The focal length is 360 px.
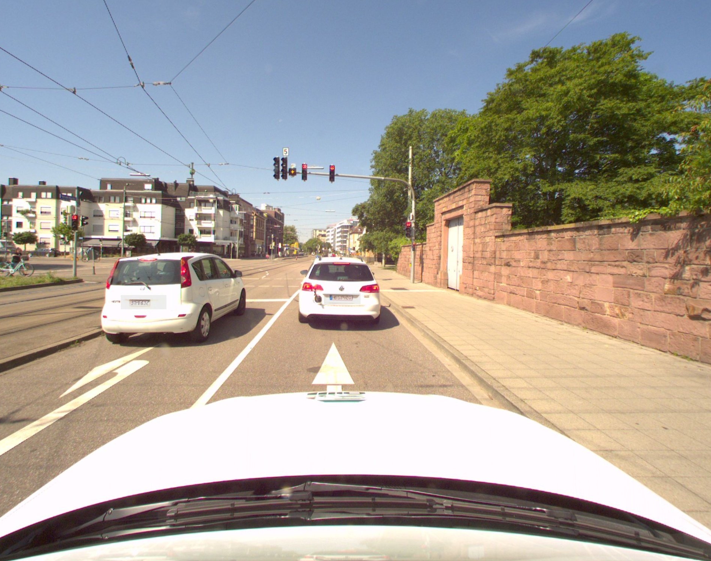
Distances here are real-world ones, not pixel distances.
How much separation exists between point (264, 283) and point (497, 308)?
11.1 m

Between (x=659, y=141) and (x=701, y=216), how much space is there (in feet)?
3.73

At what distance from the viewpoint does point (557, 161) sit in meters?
17.9

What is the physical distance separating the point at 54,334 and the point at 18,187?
3146 inches

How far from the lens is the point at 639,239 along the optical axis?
19.2 ft

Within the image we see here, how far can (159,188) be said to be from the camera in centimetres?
7066

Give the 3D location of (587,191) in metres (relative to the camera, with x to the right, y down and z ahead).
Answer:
(9.34, -3.62, 15.24)

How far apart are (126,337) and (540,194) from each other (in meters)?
17.8

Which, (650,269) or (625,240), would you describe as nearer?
(650,269)

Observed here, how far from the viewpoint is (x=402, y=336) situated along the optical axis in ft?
22.7

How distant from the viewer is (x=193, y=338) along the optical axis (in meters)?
6.14

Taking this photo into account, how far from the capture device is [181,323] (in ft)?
18.7

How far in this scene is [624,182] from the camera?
1830cm

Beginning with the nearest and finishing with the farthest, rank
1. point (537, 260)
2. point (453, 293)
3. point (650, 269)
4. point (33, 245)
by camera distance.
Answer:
1. point (650, 269)
2. point (537, 260)
3. point (453, 293)
4. point (33, 245)

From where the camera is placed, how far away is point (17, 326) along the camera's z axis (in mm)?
6773

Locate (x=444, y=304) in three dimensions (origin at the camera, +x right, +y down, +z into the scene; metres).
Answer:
(2.35, 0.63, 10.15)

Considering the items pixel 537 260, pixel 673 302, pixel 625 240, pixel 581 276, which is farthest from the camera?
pixel 537 260

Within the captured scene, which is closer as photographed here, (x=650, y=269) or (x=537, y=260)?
(x=650, y=269)

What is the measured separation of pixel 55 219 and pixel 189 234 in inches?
906

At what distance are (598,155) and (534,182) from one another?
9.18 ft

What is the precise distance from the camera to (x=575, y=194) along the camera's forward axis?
47.8 feet

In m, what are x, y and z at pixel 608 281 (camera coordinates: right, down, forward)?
(4.25, -0.02, 6.50)
